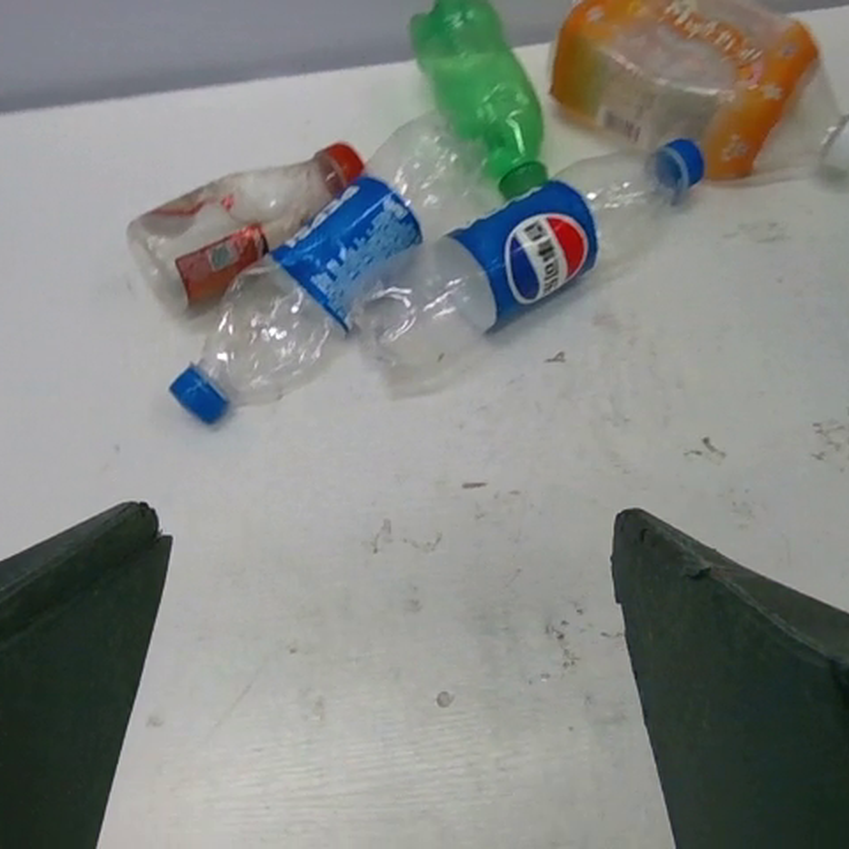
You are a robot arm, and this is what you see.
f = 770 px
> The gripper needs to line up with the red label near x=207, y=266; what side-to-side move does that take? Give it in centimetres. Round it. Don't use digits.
Left eleven centimetres.
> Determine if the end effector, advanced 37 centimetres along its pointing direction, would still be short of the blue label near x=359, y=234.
No.
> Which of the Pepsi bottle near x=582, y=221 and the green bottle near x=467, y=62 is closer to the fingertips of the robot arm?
The Pepsi bottle.
